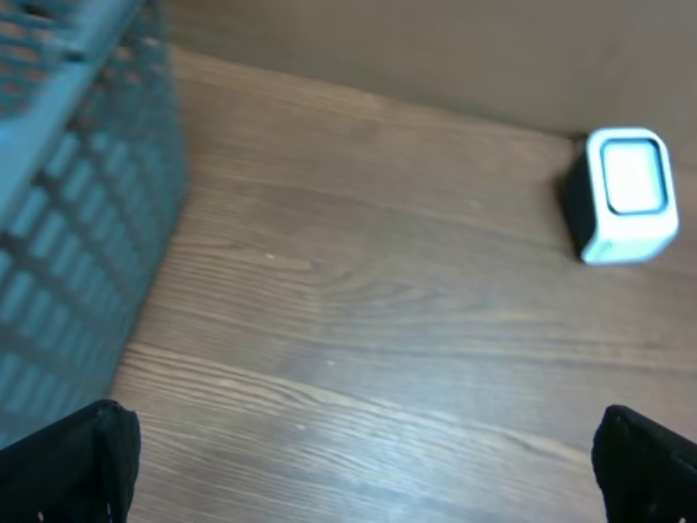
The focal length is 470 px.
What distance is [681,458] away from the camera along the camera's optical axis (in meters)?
0.070

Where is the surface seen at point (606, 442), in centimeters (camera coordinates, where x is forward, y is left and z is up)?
(9.0, -5.0, -3.5)

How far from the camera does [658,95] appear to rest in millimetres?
518

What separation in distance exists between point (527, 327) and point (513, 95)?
28.5 cm

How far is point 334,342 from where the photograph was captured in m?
0.455

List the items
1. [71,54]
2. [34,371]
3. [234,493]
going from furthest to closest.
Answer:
[234,493] → [34,371] → [71,54]

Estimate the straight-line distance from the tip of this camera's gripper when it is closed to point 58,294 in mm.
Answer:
244

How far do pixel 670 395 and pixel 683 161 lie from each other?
0.309m

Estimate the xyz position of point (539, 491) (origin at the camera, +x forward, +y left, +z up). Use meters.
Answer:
(0.409, -0.168, -0.203)

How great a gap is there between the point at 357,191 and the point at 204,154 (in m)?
0.180

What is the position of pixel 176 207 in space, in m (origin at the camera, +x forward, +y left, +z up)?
(0.454, 0.164, 0.052)

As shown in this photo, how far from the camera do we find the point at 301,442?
41.2 cm

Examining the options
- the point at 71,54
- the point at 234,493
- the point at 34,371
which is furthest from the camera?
the point at 234,493

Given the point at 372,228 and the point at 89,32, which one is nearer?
the point at 89,32

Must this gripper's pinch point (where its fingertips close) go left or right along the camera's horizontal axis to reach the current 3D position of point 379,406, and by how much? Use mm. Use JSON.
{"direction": "right", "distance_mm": 28}

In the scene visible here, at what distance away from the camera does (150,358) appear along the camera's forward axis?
1.424 feet

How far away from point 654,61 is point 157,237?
52.9 cm

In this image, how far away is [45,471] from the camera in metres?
0.073

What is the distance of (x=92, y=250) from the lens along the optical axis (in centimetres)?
30.0

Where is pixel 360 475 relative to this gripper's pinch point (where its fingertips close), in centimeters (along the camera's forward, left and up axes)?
(30.9, -1.0, -15.0)

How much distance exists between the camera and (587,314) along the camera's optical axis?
0.489 m

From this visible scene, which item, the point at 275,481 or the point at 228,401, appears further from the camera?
the point at 228,401

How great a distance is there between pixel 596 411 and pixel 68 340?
1.470 ft

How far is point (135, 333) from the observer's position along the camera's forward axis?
442mm

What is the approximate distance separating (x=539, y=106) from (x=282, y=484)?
50.6 centimetres

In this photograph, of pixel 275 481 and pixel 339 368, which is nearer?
pixel 275 481

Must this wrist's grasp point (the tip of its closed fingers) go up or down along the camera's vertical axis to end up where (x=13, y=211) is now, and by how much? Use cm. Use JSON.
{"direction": "up", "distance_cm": 5.4}
